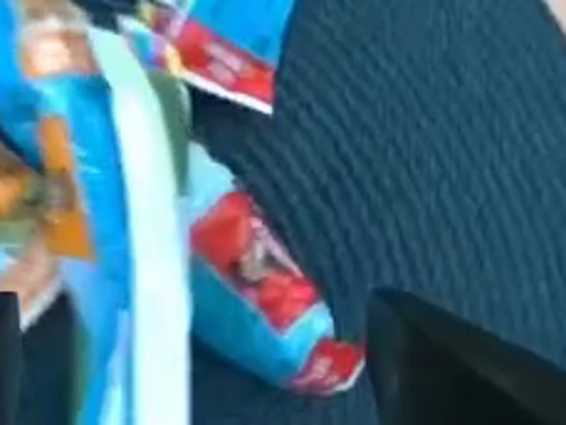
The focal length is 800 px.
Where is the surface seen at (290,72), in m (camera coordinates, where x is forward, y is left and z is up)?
(0.221, -0.001, 0.038)

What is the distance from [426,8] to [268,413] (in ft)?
0.402

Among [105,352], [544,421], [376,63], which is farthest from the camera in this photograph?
[376,63]

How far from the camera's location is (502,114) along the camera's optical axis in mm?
244

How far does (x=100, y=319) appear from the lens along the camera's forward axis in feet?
0.532

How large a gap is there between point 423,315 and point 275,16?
0.117 metres

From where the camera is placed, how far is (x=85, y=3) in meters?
0.202

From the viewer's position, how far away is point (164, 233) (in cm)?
16.4

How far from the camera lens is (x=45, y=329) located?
0.186 metres

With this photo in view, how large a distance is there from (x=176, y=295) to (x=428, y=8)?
0.124 metres

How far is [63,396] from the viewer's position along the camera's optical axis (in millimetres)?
186

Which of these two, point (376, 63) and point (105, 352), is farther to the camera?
point (376, 63)

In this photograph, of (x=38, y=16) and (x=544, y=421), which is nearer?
(x=544, y=421)

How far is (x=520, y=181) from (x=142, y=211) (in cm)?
12.4

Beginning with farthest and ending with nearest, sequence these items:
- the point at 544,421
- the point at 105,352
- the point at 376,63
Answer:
the point at 376,63 > the point at 105,352 > the point at 544,421

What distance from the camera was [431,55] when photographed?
9.37 inches

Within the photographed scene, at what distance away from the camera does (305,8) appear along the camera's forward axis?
0.225m

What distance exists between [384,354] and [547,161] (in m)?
0.158

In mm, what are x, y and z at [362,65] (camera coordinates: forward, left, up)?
(229, -21, 41)

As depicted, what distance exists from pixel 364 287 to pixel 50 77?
0.336 feet

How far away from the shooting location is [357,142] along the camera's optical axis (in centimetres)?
22.5

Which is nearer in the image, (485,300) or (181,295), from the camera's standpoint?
(181,295)

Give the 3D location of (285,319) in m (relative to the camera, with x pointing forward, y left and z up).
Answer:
(0.176, 0.000, -0.023)
